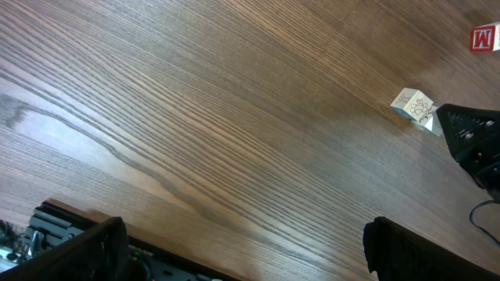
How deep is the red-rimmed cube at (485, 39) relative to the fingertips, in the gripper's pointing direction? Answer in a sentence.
Counting only the direction the gripper points, the red-rimmed cube at (485, 39) is ahead of the jaw tips by 0.270m.
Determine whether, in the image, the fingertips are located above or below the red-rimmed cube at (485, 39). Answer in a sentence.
The fingertips appear below the red-rimmed cube at (485, 39) in the image.
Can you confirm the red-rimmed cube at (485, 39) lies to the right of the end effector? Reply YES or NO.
YES
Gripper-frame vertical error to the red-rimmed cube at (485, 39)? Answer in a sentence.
The gripper's vertical error to the red-rimmed cube at (485, 39), expressed in its own frame, is 0.048m up.
